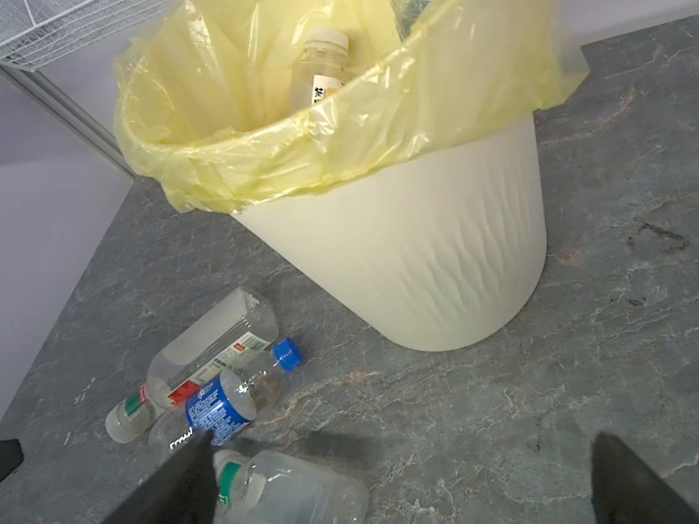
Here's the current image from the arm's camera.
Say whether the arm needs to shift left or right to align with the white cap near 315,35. Left.
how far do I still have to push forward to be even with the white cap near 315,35 367 millimeters.
